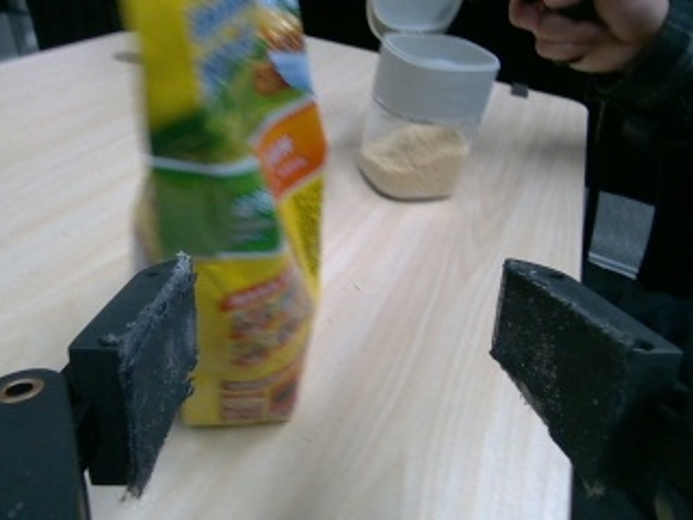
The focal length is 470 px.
- Any pouch in view?
- Yes.
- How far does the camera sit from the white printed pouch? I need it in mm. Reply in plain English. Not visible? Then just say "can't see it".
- can't see it
